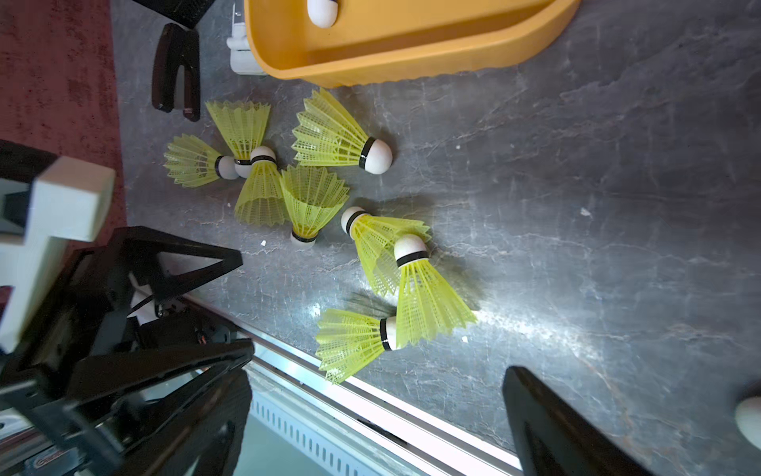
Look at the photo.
### Is the gripped shuttlecock at [331, 139] still farther away than 0.4 metres along the line the tool tip is pointing?
No

### How far laterally do the gripper fingers have to travel to be aligned with the gripped shuttlecock at [331, 139]? Use m.
Left by 0.038 metres

